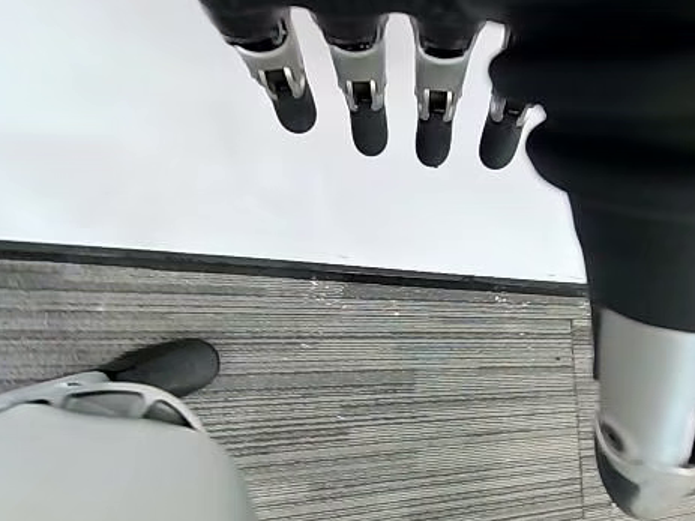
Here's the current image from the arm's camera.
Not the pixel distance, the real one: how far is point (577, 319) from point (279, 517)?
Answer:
Measured in 3D, the distance from point (577, 319) to point (279, 517) is 20.6 inches.
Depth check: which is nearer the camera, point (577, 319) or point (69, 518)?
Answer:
Looking at point (577, 319) and point (69, 518), what sits nearer the lens is point (69, 518).
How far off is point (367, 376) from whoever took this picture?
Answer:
From the viewpoint of this photo, point (367, 376) is 24.3 inches away.
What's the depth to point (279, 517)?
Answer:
The camera sees point (279, 517) at a depth of 22.2 inches.
